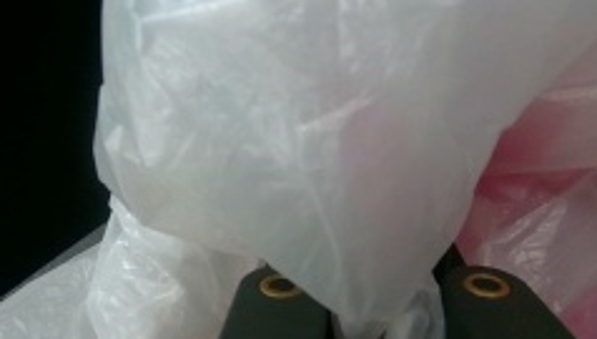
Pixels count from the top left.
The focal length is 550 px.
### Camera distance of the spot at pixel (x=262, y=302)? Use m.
0.078 metres.

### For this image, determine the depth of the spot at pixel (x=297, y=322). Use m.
0.074 metres.

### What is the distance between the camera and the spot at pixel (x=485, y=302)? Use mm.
76 millimetres.

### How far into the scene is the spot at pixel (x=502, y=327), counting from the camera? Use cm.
7.1 centimetres.

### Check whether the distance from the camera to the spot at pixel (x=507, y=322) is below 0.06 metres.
No.

